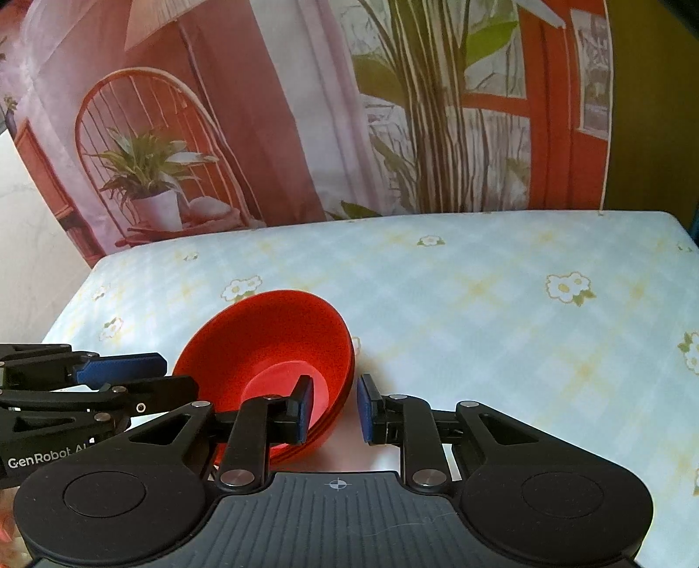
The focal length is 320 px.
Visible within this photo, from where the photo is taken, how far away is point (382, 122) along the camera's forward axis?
33.6 cm

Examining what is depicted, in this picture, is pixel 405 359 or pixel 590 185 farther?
pixel 590 185

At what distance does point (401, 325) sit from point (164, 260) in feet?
1.221

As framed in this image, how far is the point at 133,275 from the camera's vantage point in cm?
43.8

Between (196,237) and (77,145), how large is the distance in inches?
15.72

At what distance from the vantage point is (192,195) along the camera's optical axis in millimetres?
504

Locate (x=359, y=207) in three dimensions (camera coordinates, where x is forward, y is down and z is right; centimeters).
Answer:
(44.1, -13.6, 3.4)

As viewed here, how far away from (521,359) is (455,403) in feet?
0.185

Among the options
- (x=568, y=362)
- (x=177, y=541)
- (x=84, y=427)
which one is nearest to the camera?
(x=177, y=541)

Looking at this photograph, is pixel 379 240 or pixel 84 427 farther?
pixel 379 240

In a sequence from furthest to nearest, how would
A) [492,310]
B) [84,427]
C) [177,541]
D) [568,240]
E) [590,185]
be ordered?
[590,185], [568,240], [492,310], [84,427], [177,541]

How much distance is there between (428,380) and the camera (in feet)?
0.677

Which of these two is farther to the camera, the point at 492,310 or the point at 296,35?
the point at 296,35

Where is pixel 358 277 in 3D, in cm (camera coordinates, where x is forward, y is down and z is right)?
(29.7, -2.5, 2.2)

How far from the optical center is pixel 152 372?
0.574ft

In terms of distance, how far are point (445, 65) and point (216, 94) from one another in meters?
0.290

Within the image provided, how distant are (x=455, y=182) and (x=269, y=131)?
249 millimetres

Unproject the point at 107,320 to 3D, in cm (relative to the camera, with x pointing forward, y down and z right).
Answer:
(37.5, 2.0, -31.5)

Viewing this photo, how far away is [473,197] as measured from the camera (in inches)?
14.36

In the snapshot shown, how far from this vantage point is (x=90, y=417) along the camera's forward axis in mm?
98

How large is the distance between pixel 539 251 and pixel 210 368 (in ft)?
0.935

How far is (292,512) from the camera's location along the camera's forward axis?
48mm

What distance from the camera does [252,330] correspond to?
182 millimetres
